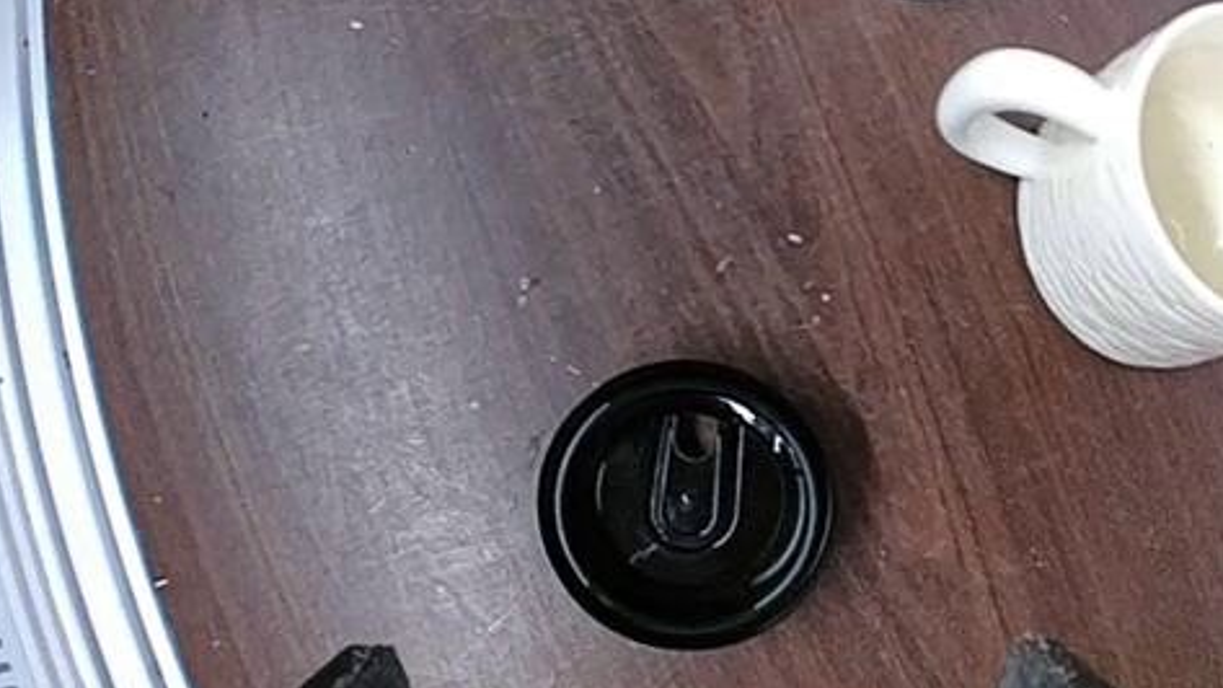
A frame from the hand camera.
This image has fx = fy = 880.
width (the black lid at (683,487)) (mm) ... 87
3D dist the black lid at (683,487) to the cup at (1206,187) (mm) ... 204
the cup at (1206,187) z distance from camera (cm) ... 26.8
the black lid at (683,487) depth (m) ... 0.265
